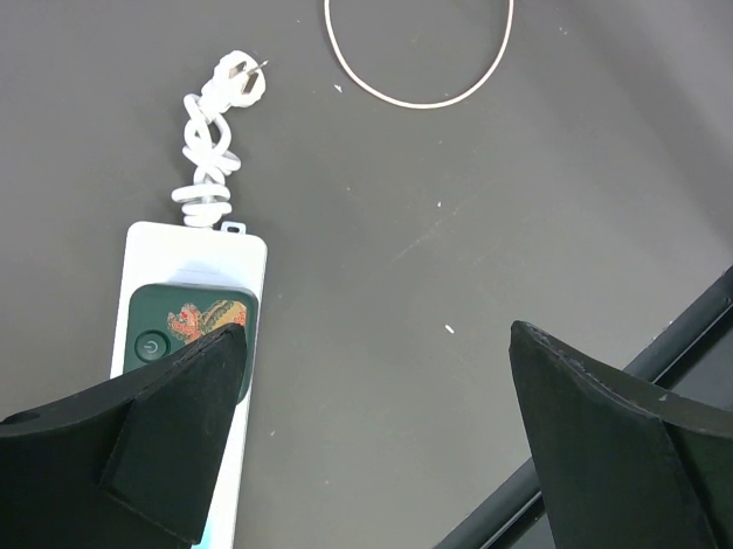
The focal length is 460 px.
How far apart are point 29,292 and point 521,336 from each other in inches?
11.48

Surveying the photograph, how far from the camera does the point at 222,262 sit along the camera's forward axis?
27.2 cm

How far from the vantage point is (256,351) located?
30.4cm

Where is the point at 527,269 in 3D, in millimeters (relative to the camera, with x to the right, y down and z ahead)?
(121, -4, 340)

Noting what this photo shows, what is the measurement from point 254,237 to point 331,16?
0.17 meters

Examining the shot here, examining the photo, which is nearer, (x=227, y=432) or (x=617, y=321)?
(x=227, y=432)

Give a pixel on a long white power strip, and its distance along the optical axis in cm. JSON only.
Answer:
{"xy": [192, 263], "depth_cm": 26.8}

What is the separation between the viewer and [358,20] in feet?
1.04

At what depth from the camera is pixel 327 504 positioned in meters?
0.31

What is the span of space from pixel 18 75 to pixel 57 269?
12.0 centimetres

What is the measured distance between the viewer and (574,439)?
9.8 cm

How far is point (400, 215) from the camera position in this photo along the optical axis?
1.056 feet

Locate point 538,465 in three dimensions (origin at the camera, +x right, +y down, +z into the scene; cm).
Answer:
(4.6, 5.1, 12.1)

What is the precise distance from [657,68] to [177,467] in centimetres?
43.3

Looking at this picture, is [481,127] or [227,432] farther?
[481,127]

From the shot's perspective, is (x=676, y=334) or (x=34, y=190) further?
(x=676, y=334)

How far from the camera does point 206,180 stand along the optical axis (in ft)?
0.92

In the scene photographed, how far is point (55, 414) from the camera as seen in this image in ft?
0.26
